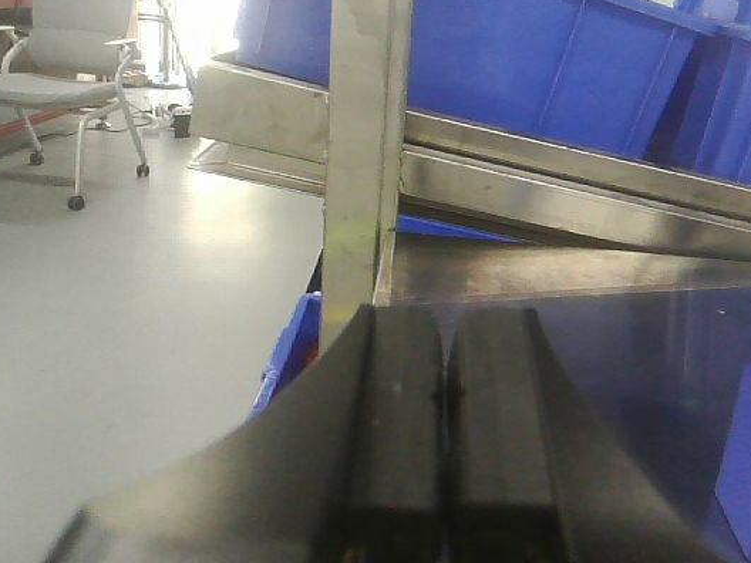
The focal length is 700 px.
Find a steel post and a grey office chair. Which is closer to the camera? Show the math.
Steel post: pixel (369, 93), depth ≈ 58.1 cm
Grey office chair: pixel (66, 44), depth ≈ 272.0 cm
Depths: 58.1 < 272.0
Answer: steel post
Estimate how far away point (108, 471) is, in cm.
129.7
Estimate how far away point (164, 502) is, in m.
0.064
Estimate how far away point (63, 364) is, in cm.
159.3
